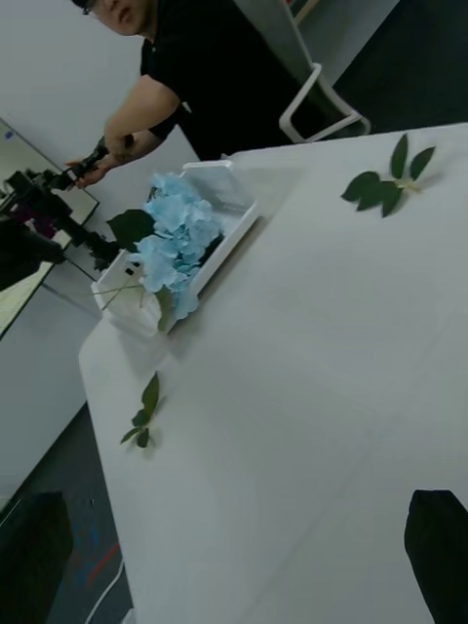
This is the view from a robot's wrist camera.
Tell me the distance between the camera and the blue flowers at (177, 237). A rough figure will do. Reply in plain English. The blue flowers at (177, 237) lie at roughly 71 centimetres from the camera.
What distance separates the blue flowers at (177, 237) from the surface at (228, 246)? A rough figure will do. Reply in plain English. The distance from the blue flowers at (177, 237) to the surface at (228, 246) is 10 centimetres.
Which one is more in the foreground, the surface at (224, 594) or the surface at (223, 354)? Reply in plain English. Of the surface at (224, 594) and the surface at (223, 354), nearest the camera position is the surface at (224, 594).
Pick the farther one: the surface at (379, 84) or the surface at (228, 246). Reply in plain English. Between the surface at (379, 84) and the surface at (228, 246), the more distant from the lens is the surface at (379, 84).
The surface at (197, 9) closer than 50 centimetres to the lens? (yes/no) no
Based on this photo, what's the distance between the surface at (379, 84) and the surface at (224, 594)? A rough figure will do. Reply in plain English. A string stretched from the surface at (379, 84) to the surface at (224, 594) would measure 286 centimetres.
